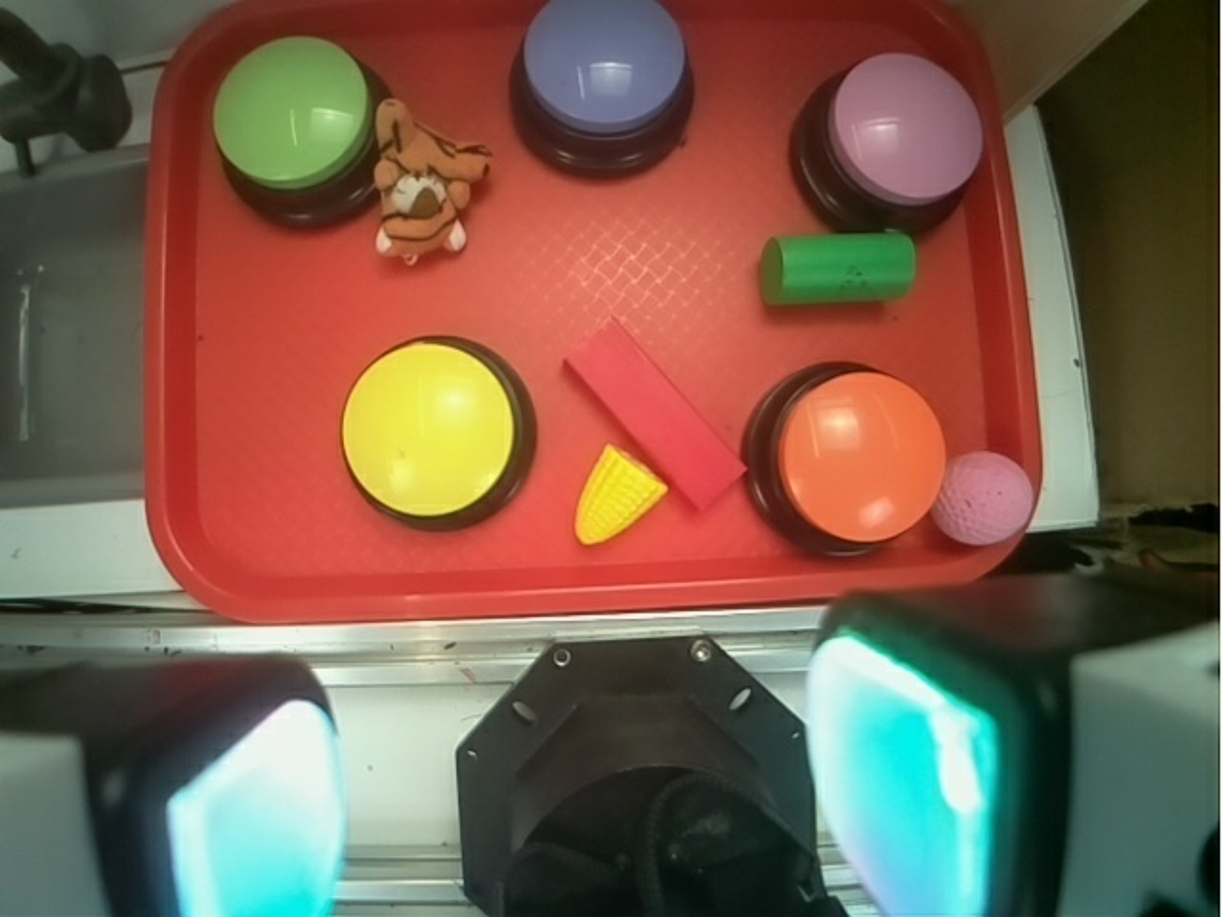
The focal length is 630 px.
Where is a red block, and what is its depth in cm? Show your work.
Location: (653, 409)
Edge pixels: (588, 341), (724, 491)
Size in the image = √((724 - 588)² + (491 - 341)²) = 202 px
Actual size ≈ 9.0 cm
Distance = focal length × actual size / size in the image = 630 × 9.0 / 202 = 28.1 cm
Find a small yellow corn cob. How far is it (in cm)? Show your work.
Location: (619, 495)
Edge pixels: (575, 531), (641, 465)
Size in the image = √((641 - 575)² + (531 - 465)²) = 93 px
Actual size ≈ 4.1 cm
Distance = focal length × actual size / size in the image = 630 × 4.1 / 93 = 27.8 cm
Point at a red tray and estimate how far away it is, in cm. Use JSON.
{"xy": [268, 518], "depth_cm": 28.4}
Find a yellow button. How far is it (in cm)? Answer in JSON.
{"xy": [434, 428], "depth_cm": 25.5}
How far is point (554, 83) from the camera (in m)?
0.272
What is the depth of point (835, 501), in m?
0.261
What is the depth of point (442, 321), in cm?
29.2
